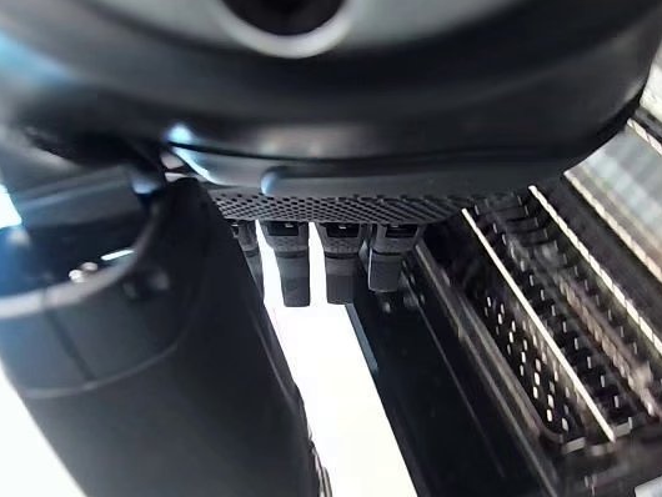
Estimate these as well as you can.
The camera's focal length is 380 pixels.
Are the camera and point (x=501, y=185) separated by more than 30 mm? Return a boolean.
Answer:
True
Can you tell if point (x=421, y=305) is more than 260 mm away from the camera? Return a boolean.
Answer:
True
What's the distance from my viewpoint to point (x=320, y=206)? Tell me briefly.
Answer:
89 mm from the camera.
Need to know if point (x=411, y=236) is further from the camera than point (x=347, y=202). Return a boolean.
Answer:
True
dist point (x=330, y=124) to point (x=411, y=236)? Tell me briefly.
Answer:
Approximately 80 mm.
